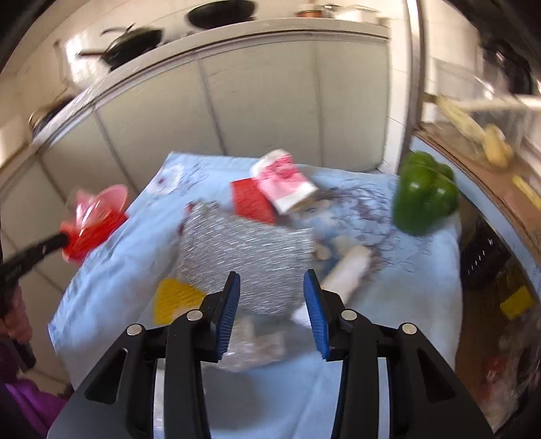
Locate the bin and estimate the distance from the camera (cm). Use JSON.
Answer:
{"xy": [115, 196], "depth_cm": 41.7}

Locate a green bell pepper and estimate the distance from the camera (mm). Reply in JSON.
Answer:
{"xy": [424, 194], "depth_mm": 158}

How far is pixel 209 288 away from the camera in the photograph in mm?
187

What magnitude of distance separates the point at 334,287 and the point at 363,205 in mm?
127

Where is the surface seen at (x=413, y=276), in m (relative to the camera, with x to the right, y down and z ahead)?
(0.146, 0.056, 0.173)

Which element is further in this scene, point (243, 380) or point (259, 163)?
point (259, 163)

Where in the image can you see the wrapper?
(89,225)

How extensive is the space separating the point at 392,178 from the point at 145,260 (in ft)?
1.182

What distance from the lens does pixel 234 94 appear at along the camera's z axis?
1.952ft

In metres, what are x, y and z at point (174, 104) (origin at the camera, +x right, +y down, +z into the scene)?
(-0.321, -0.392, 0.555)

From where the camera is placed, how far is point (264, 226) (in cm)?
19.7

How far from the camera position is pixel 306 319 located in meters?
0.162

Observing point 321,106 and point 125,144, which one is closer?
point 125,144

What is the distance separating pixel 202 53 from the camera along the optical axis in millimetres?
464

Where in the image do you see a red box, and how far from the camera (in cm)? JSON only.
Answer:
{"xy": [252, 199], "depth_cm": 25.3}

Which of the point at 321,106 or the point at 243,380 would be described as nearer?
the point at 243,380

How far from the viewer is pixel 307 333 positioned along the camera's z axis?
16.2 cm

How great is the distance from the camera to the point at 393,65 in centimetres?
59.0

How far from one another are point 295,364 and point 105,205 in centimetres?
56.2

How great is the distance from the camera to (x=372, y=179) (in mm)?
258

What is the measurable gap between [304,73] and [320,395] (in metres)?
0.827
